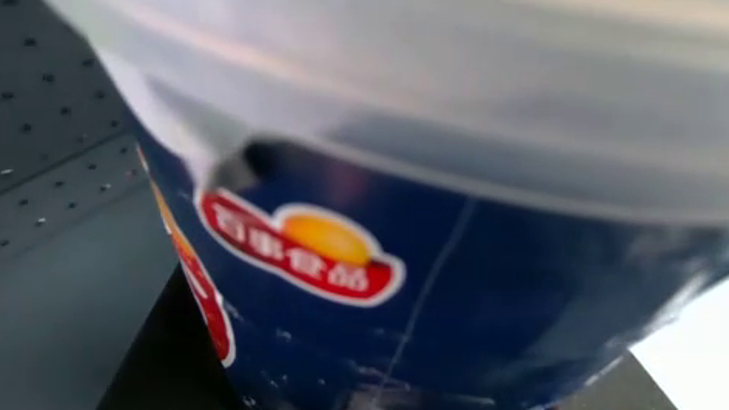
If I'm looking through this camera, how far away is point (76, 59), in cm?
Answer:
approximately 29.5 centimeters
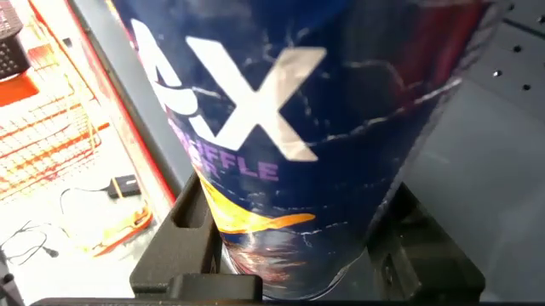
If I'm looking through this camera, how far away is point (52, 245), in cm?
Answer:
approximately 125.9 centimeters
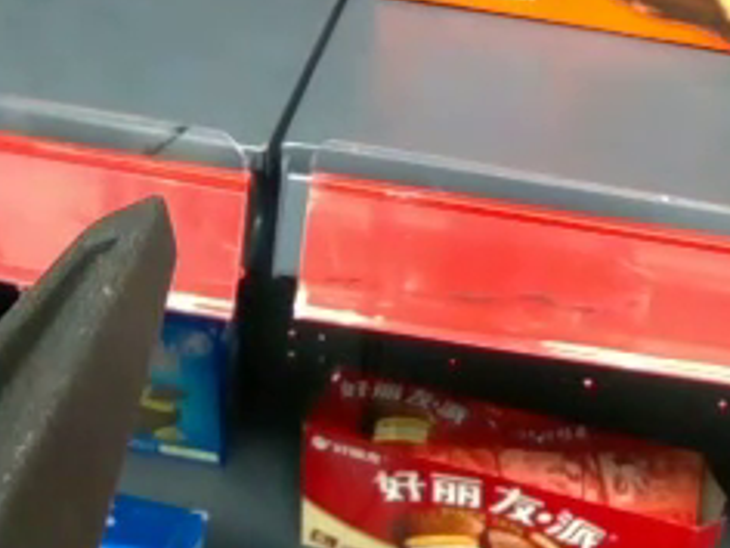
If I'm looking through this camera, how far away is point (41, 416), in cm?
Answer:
approximately 9.4 centimeters
